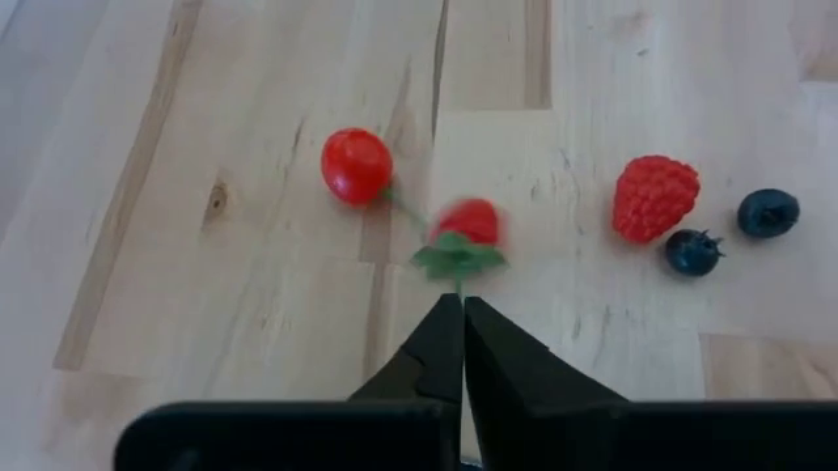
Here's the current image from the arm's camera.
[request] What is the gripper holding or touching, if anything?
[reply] The green stem of a red fruit, it appears
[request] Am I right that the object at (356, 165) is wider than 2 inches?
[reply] nope
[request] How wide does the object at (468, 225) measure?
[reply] 1.2 inches
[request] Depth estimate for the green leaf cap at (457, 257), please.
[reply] 5.4 inches
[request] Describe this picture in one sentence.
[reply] A black gripper is over a pale wooden surface with several small red and dark blue fruits on it, some with green stems or leaves.
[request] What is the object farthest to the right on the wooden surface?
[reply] It is a dark blueberry.
